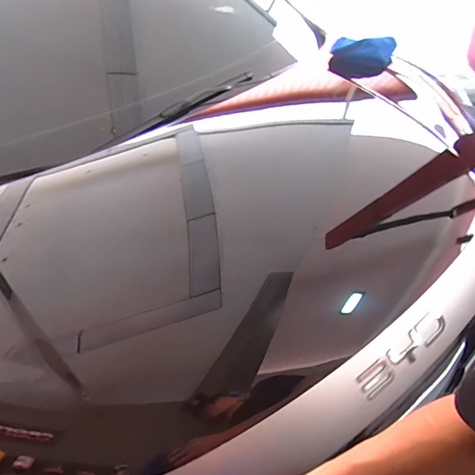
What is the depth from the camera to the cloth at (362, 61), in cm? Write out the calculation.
Edge pixels: (328, 61), (391, 61)
Actual size across the view ≈ 20.9 cm
Size in pixels = 391 - 328 = 63 px
Focal length ≈ 390 px
Depth = focal length × actual size / size in pixels = 390 × 20.9 / 63 = 129.4 cm
